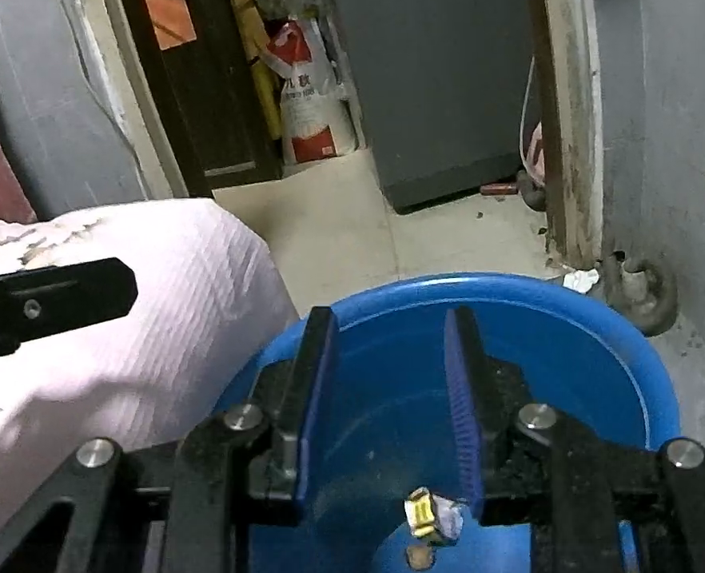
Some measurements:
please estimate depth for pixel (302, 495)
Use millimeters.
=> Around 75 mm
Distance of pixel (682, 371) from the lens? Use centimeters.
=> Around 67.1 cm
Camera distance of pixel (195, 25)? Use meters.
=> Around 1.312 m
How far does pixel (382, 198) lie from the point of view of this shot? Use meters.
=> Around 1.345 m
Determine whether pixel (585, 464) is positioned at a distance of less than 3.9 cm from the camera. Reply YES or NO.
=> NO
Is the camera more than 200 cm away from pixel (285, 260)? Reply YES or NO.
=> NO
